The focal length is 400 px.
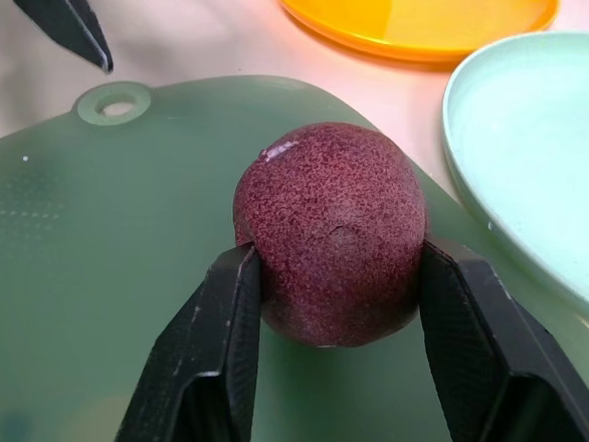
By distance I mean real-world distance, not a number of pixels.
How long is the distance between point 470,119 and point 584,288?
0.097 meters

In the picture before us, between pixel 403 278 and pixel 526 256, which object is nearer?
pixel 403 278

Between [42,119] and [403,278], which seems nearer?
[403,278]

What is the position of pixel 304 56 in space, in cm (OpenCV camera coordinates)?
(0.6, -9.8, 23.4)

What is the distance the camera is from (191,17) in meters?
0.256

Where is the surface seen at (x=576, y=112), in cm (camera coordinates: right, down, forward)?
(15.2, -5.9, 21.1)

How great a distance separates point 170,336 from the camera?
2.59 inches

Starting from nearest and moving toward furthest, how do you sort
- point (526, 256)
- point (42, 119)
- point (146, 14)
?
point (526, 256) → point (42, 119) → point (146, 14)

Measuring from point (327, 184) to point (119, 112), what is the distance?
5.75 inches

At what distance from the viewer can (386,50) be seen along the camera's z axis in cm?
22.9

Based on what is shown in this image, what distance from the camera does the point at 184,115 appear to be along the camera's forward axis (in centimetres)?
19.2

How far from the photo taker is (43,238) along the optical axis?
0.149 metres

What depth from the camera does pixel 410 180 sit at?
0.095 m

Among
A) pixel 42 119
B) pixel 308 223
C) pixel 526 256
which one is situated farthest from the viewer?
pixel 42 119

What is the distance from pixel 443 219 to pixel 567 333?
0.189 ft

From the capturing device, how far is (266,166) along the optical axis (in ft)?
0.323

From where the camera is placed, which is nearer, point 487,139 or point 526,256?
point 526,256

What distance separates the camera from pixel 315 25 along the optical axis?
24.2cm

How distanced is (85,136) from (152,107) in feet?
0.111

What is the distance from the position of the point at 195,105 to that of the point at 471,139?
137 millimetres

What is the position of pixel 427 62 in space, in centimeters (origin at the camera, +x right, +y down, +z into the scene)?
(7.8, -9.3, 23.1)

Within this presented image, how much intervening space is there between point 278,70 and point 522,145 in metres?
0.134

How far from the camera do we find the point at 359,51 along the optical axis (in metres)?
0.240
